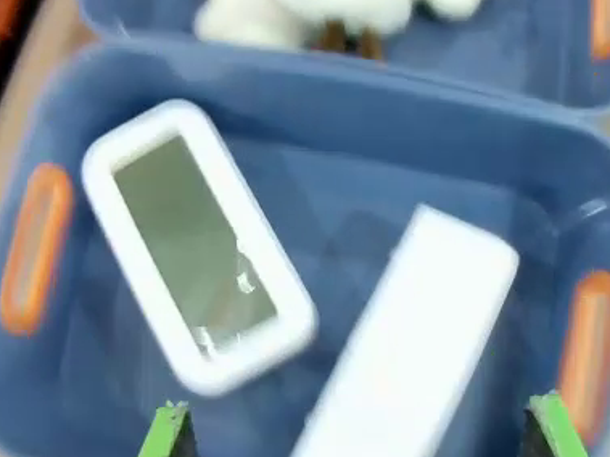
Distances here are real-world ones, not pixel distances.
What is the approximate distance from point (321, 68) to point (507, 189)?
13.7 centimetres

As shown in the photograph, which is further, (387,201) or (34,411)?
(387,201)

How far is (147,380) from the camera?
306 mm

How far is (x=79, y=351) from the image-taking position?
1.012ft

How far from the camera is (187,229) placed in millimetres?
270

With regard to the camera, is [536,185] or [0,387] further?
[536,185]

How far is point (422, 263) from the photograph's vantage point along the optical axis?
0.236 metres

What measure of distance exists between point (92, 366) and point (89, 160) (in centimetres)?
11.4

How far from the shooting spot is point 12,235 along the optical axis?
24.9 centimetres

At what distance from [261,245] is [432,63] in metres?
0.160

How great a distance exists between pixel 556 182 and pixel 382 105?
4.11 inches

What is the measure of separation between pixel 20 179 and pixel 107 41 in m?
0.075

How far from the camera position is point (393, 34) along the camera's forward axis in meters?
0.341

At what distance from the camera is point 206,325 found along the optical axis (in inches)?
10.21

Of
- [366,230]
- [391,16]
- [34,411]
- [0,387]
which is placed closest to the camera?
[0,387]

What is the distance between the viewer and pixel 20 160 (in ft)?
0.811

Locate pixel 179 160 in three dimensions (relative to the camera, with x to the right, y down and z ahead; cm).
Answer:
(-6.1, -3.3, 27.6)

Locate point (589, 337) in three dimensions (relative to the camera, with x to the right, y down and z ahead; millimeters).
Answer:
(132, 50, 245)

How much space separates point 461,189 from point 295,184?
0.093 metres

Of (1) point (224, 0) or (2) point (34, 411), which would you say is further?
(1) point (224, 0)

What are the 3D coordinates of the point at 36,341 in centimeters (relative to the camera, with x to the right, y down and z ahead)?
(-13.9, 5.6, 27.5)

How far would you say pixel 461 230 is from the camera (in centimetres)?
24.3

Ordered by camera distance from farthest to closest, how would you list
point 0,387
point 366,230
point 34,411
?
1. point 366,230
2. point 34,411
3. point 0,387
